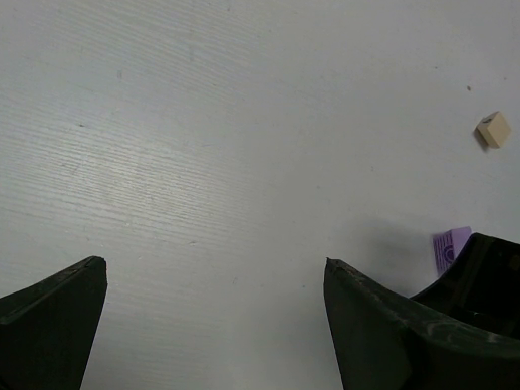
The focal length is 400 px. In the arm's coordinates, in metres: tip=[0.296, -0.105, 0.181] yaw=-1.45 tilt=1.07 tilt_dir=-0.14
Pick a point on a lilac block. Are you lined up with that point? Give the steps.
Lilac block: pixel (450, 243)
Where the gripper would land, going straight down: (128, 271)
Error right in the image ≈ 0.321 m
Error up in the image ≈ 0.029 m
Image right, in the arm's axes = (cos(yaw), sin(yaw)) = (cos(-1.45), sin(-1.45)) = (0.121, -0.993)
Image up, in the arm's axes = (-sin(yaw), cos(yaw)) = (0.993, 0.121)
Move = error right · image right + error up · image up = 0.321 · (0.121, -0.993) + 0.029 · (0.993, 0.121) = (0.068, -0.315) m
Goal = tip + move = (0.296, -0.105) + (0.068, -0.315) = (0.364, -0.420) m
Length of the move = √(0.068² + (-0.315)²) = 0.322 m
Lined up (within 0.02 m)? 0.322 ≥ 0.02, so no
